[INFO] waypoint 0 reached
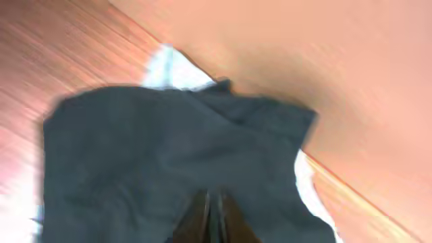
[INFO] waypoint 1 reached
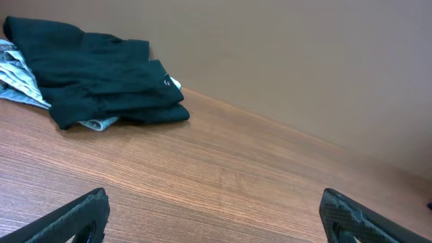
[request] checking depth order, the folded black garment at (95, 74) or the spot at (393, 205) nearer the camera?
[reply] the folded black garment at (95, 74)
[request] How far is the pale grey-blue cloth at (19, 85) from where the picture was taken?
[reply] approximately 31.3 centimeters
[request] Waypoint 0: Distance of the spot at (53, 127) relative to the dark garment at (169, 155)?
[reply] approximately 12.7 centimeters
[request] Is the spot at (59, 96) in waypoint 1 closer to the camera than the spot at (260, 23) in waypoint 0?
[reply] no
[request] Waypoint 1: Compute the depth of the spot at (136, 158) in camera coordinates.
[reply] approximately 33.1 centimeters
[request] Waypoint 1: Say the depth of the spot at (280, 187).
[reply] approximately 40.9 centimeters
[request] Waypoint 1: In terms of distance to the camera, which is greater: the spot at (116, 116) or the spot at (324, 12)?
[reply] the spot at (324, 12)
